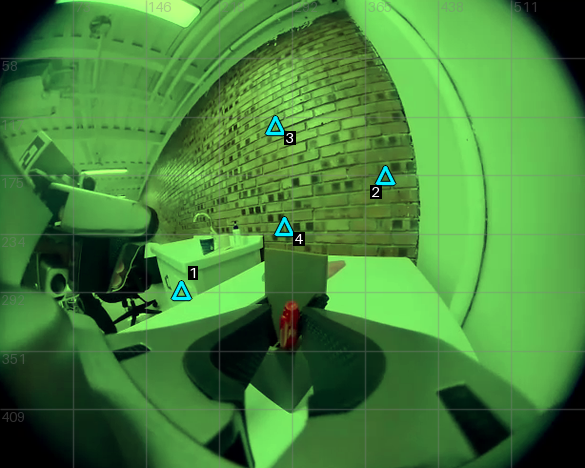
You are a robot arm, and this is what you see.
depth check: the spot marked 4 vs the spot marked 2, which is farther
the spot marked 4
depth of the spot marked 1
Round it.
68 centimeters
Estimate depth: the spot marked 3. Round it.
75 centimeters
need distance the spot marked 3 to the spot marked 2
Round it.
68 centimeters
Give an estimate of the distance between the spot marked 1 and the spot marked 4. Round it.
72 centimeters
